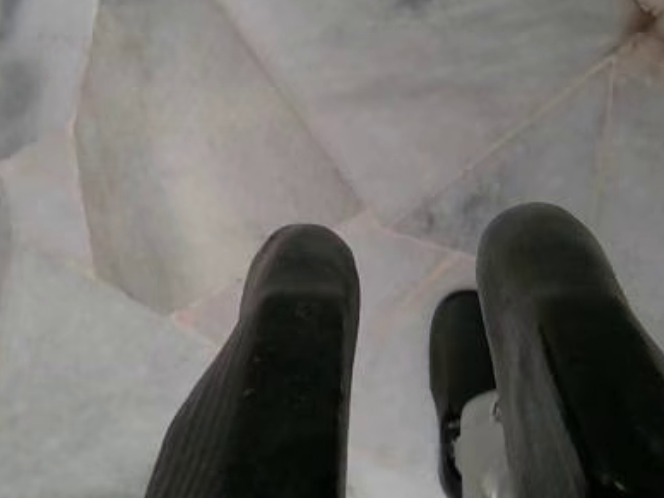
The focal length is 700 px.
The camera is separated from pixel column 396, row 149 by 65.7 centimetres.
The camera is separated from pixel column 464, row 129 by 64.7 centimetres.
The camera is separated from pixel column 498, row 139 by 64.3 centimetres.
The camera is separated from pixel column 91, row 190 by 70.0 centimetres.
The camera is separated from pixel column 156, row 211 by 69.2 centimetres.
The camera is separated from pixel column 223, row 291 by 68.4 centimetres.
